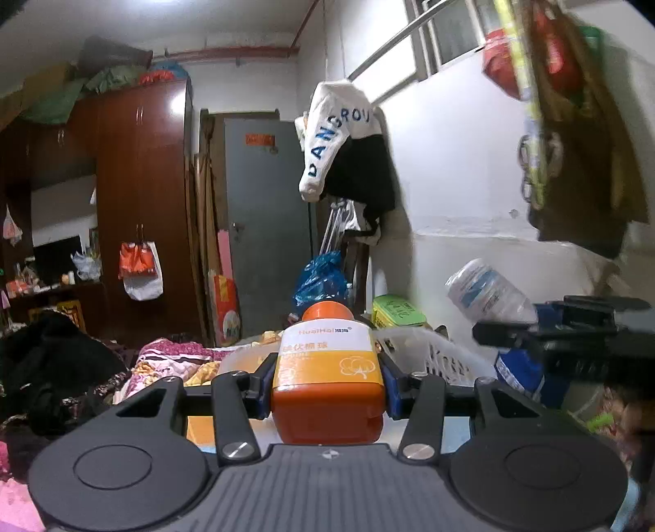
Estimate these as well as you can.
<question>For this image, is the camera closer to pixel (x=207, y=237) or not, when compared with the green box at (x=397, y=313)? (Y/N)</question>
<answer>N.</answer>
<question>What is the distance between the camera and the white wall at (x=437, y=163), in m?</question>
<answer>Approx. 1.059m.</answer>
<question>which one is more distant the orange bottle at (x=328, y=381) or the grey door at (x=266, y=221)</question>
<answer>The grey door.</answer>
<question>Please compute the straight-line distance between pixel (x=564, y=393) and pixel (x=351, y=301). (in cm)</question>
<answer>Approx. 121.6cm.</answer>
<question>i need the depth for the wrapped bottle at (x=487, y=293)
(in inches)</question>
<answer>Approx. 7.9in.</answer>
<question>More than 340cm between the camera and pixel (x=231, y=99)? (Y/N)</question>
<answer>N.</answer>
